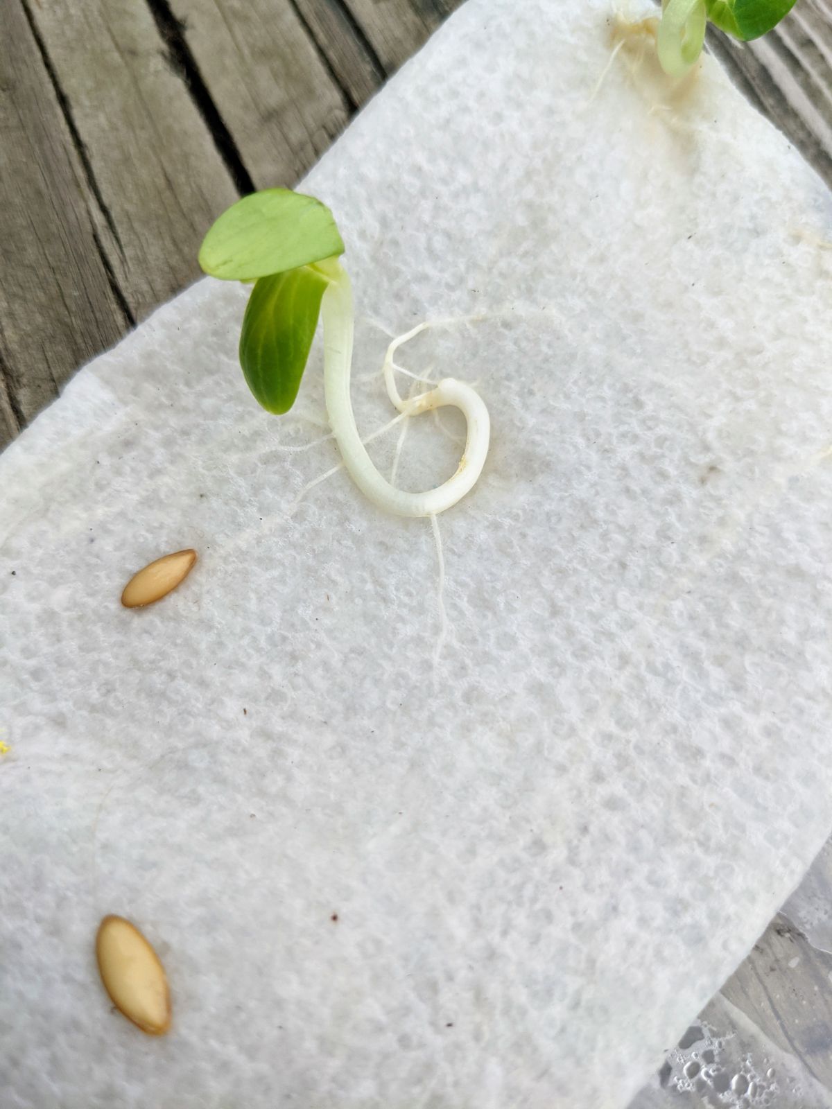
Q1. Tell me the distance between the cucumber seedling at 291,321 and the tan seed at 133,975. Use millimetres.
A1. 51 millimetres

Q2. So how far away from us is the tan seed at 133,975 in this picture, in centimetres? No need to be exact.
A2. 8 centimetres

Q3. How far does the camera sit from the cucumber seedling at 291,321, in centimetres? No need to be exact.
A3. 8 centimetres

